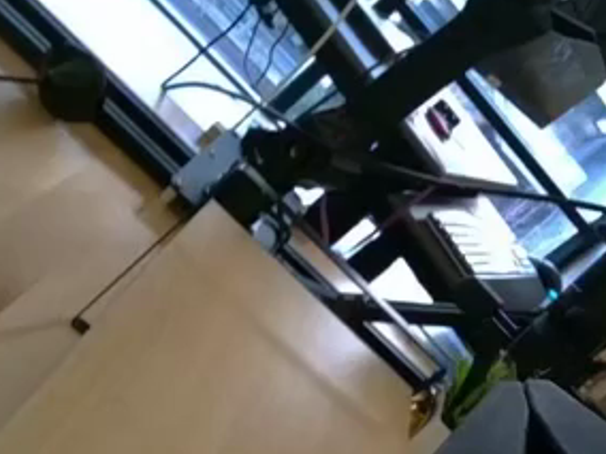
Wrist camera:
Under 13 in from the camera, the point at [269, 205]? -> No.
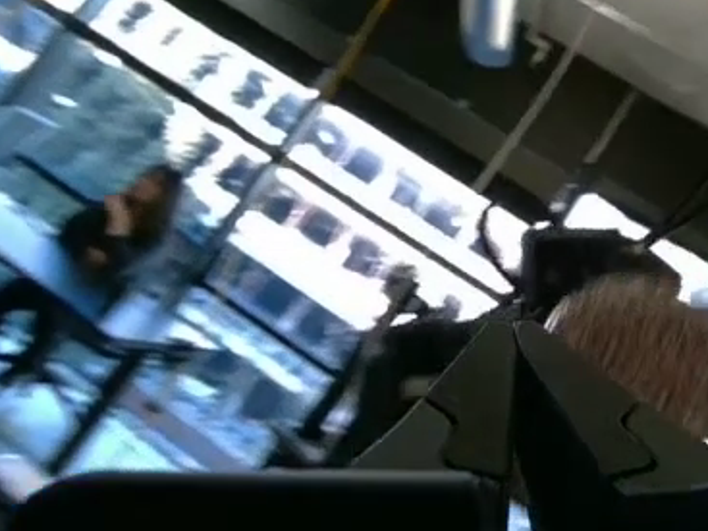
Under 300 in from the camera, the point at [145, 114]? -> Yes.
